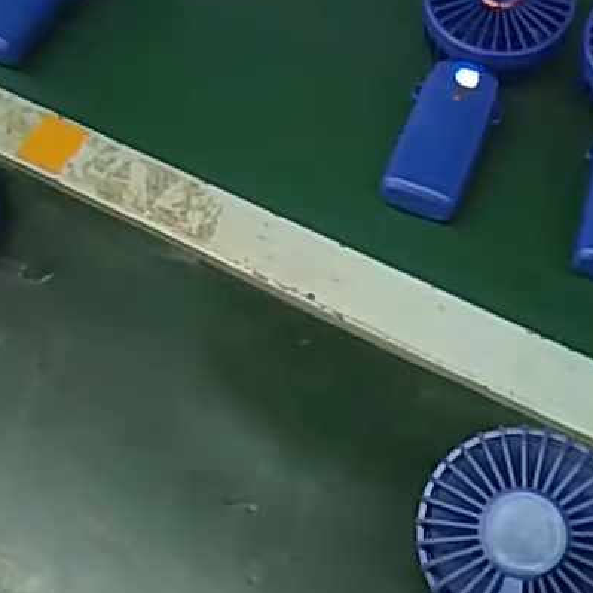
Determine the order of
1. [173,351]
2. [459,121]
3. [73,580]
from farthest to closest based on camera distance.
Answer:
1. [459,121]
2. [173,351]
3. [73,580]

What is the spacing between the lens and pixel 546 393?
43.1cm

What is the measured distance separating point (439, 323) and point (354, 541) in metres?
0.12

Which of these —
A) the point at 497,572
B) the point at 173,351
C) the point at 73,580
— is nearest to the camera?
the point at 497,572

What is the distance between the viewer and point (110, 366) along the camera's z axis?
439mm

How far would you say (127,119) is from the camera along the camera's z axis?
59.8 centimetres

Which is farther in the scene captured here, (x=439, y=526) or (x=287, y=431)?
(x=287, y=431)

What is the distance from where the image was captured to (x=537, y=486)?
33.8 centimetres

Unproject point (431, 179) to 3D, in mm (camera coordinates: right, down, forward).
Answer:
(74, -65, 473)

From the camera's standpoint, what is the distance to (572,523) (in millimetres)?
332

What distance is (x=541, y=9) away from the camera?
0.50 metres

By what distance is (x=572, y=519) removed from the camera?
0.33 m

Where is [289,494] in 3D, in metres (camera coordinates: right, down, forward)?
(-0.004, 0.094, 0.411)

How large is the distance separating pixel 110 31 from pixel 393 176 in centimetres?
23.3

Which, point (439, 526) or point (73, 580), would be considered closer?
point (439, 526)

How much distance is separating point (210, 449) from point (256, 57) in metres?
0.35

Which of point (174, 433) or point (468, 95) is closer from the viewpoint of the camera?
point (174, 433)

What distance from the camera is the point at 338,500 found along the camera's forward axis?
41.0 centimetres

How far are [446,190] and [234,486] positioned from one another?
0.20 metres

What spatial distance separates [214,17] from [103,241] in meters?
0.24

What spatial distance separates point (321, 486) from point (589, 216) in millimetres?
203

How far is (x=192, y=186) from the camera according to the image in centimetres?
48.1

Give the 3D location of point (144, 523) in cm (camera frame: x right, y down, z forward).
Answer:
(-7.2, 10.8, 40.7)
